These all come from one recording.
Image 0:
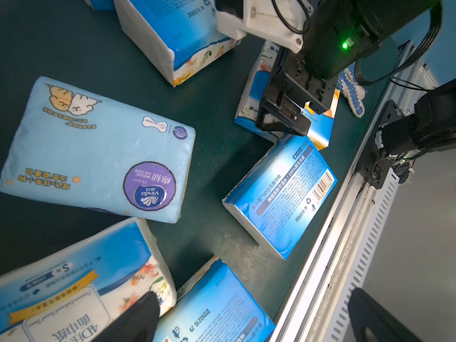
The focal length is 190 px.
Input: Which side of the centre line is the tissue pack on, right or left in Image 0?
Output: left
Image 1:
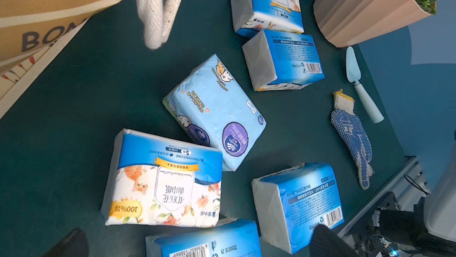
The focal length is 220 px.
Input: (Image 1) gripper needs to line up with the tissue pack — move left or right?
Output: right
